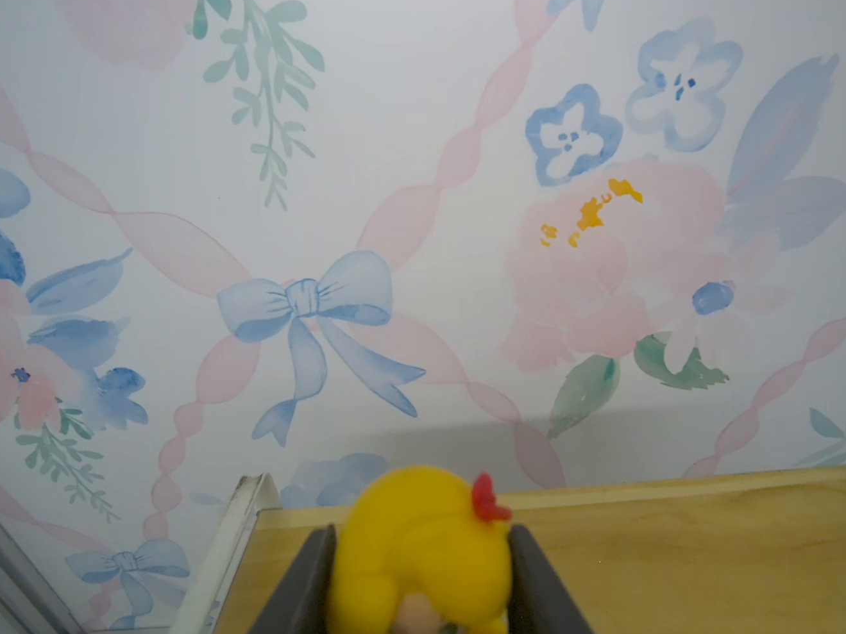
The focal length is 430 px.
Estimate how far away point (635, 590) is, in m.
0.161
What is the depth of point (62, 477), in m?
0.427
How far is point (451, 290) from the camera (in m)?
0.340
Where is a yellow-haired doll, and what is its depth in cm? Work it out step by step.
Pixel: (420, 590)
Endpoints: (333, 572), (511, 572)
Size in pixels = 511 - 333 = 178 px
Actual size ≈ 3.2 cm
Distance = focal length * actual size / size in pixels = 430 * 3.2 / 178 = 7.7 cm
